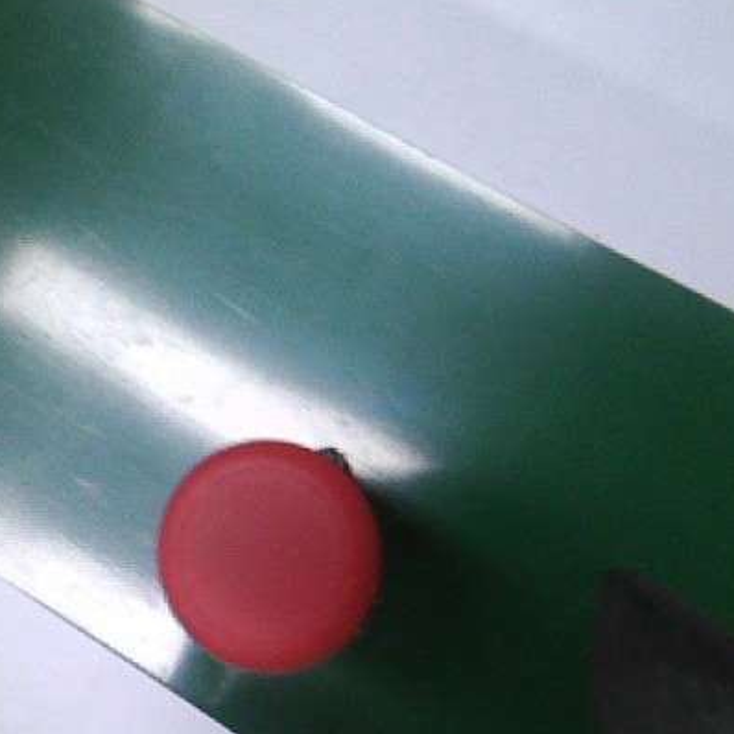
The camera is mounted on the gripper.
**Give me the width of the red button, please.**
3.6 centimetres

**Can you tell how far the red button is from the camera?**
14.4 centimetres

